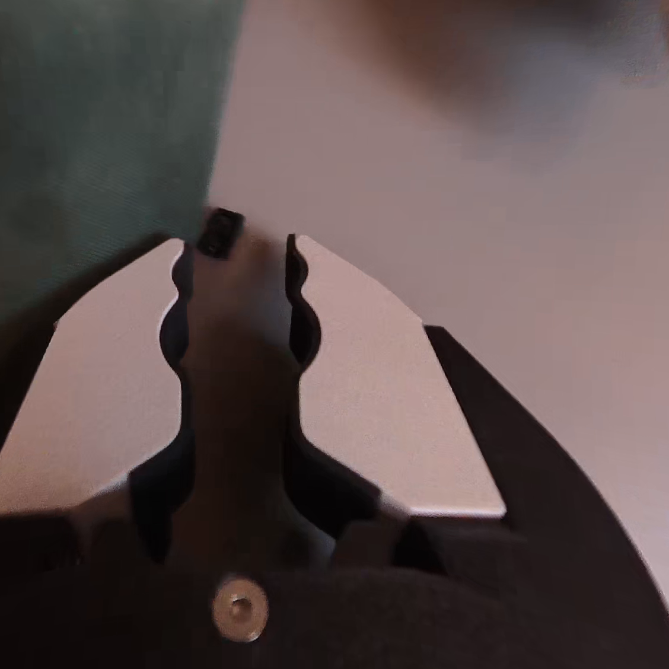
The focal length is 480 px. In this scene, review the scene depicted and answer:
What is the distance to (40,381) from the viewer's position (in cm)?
7.5

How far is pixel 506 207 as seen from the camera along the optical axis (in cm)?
15.4

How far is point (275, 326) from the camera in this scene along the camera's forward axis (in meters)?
0.15

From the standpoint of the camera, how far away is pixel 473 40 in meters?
0.16

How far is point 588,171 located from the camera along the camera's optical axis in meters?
0.15

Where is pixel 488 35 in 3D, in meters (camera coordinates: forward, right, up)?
(0.160, 0.050, 0.100)

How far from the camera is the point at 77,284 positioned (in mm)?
119

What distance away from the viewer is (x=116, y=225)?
125 mm

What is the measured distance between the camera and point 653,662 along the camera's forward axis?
0.202 feet

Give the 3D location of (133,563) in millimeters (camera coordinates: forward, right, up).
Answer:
(57, -24, -27)

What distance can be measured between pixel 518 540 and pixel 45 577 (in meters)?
0.06

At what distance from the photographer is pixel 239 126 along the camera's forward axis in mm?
162

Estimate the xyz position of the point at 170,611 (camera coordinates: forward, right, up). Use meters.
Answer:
(0.051, -0.018, -0.028)
